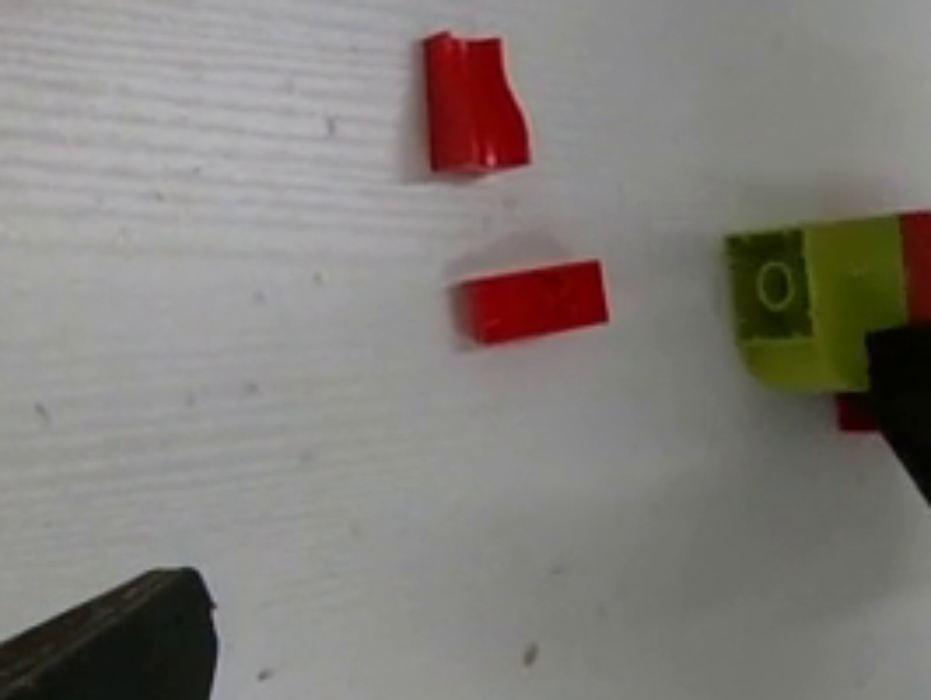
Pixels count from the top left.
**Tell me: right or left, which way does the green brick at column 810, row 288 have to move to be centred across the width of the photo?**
Left

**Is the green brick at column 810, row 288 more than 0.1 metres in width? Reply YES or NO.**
NO

